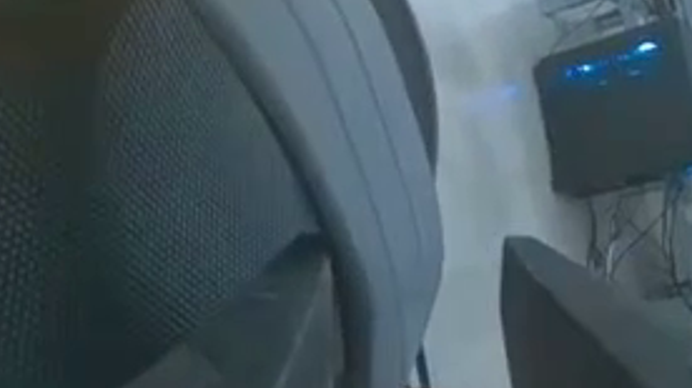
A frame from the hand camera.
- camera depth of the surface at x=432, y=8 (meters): 2.004
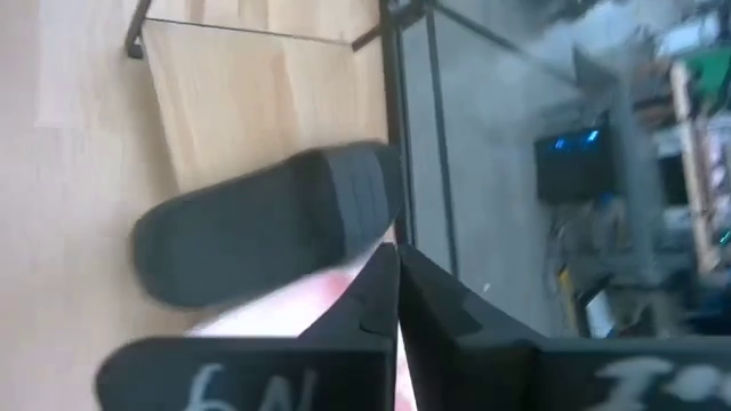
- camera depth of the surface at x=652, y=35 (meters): 2.935
